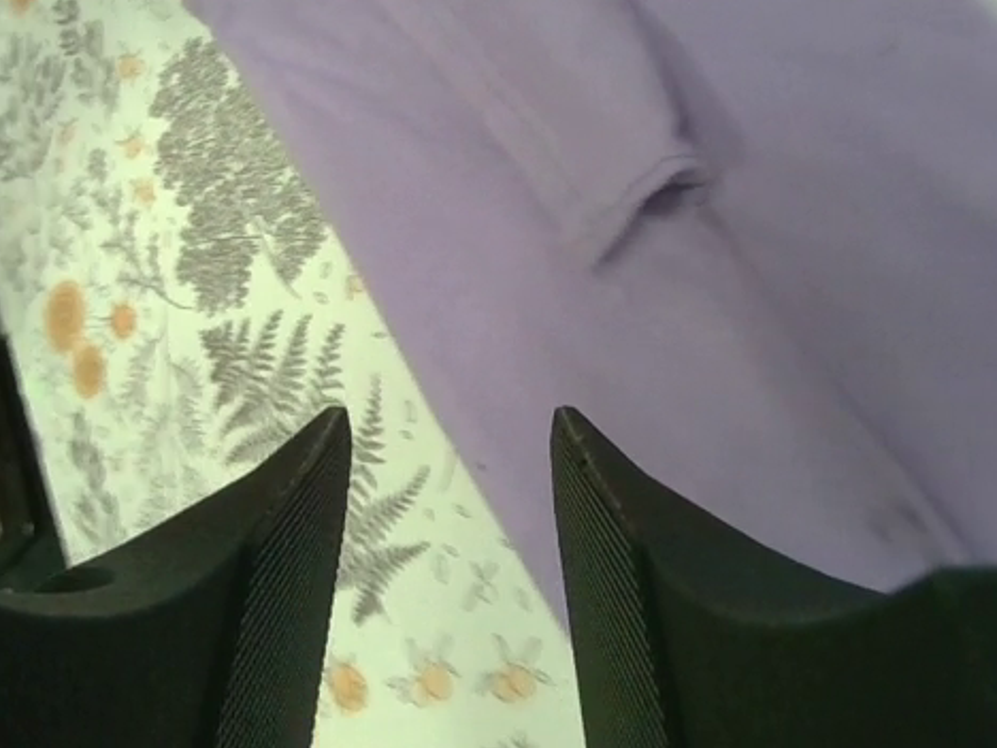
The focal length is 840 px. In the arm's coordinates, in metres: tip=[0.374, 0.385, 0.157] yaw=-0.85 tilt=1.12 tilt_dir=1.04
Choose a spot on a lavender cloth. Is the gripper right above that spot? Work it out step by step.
Lavender cloth: at (672, 150)
Spot straight below the gripper: (688, 433)
Gap right in the picture: about 0.001 m
Gap up in the picture: about 0.090 m
Picture right, in the arm's axes = (cos(yaw), sin(yaw)) = (cos(-0.85), sin(-0.85)) = (0.660, -0.751)
Picture up, in the arm's axes = (-sin(yaw), cos(yaw)) = (0.751, 0.660)
Move = gap right * picture right + gap up * picture up = 0.001 * (0.660, -0.751) + 0.090 * (0.751, 0.660) = (0.068, 0.059) m
New position = tip + move = (0.374, 0.385) + (0.068, 0.059) = (0.442, 0.444) m
Length of the move = sqrt(0.068^2 + 0.059^2) = 0.090 m
Lined up (within 0.02 m)? 0.090 >= 0.02, so no
